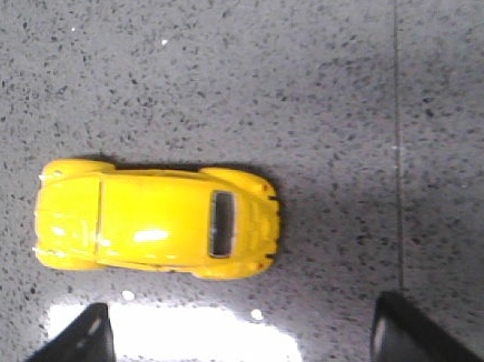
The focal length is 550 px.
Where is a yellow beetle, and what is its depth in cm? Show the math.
Position in the image: (205, 223)
Opposite edges: (35, 212), (278, 227)
Apparent size = sqrt((278 - 35)^2 + (227 - 212)^2) = 243 px
Real size: about 10.3 cm
Depth = focal length * real size / apparent size = 550 * 10.3 / 243 = 23.3 cm
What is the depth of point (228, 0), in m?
0.253
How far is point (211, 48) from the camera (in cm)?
25.3
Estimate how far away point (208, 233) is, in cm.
21.5
